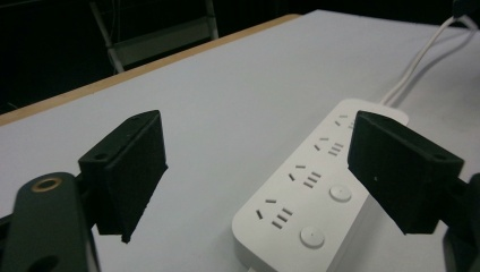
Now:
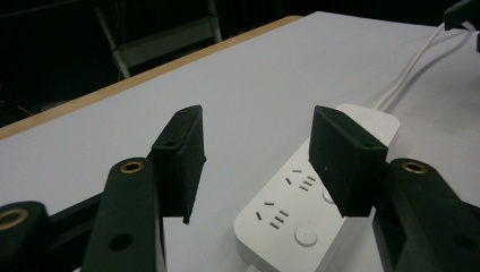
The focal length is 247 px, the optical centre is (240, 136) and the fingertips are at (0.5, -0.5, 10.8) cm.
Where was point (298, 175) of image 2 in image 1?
[302, 170]
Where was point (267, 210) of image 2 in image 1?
[269, 208]
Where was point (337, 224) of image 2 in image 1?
[347, 224]
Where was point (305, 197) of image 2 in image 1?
[310, 194]
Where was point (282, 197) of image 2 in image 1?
[285, 194]
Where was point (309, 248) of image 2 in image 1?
[316, 250]
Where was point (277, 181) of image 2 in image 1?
[279, 178]
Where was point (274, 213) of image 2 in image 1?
[276, 211]
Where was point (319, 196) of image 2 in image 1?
[326, 193]
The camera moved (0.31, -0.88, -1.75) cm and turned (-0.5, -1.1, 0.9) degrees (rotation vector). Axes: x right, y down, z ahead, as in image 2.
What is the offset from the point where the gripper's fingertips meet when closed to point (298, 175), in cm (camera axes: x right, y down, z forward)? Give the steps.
Same point in image 1: (302, 170)
Lens distortion: small, but the parallax is too slight for a reliable depth
Depth ≈ 21.4 cm
Right of the camera = (x - centre x) · depth / focal length = (298 - 240) · 21.4 / 247 = 5.0 cm
Down from the camera = (y - centre y) · depth / focal length = (175 - 136) · 21.4 / 247 = 3.4 cm
Offset = (right, down, depth) - fingertips = (5.0, 3.4, 21.4) - (0.5, -0.5, 10.8) = (4.5, 3.9, 10.6) cm
Is that point where the fingertips would close? no
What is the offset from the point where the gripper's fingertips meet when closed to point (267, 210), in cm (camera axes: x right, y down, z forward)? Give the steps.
Same point in image 1: (269, 208)
Lens distortion: small
With the camera's turn undone = (269, 208) rotated by (0.5, 1.1, -0.9) degrees = (275, 205)
Disparity in x = 275 - 267 = 8 px, too small to triangulate
Depth ≈ 19.3 cm
Right of the camera = (x - centre x) · depth / focal length = (267 - 240) · 19.3 / 247 = 2.1 cm
Down from the camera = (y - centre y) · depth / focal length = (210 - 136) · 19.3 / 247 = 5.8 cm
Offset = (right, down, depth) - fingertips = (2.1, 5.8, 19.3) - (0.5, -0.5, 10.8) = (1.6, 6.3, 8.5) cm
Is that point where the fingertips would close? no
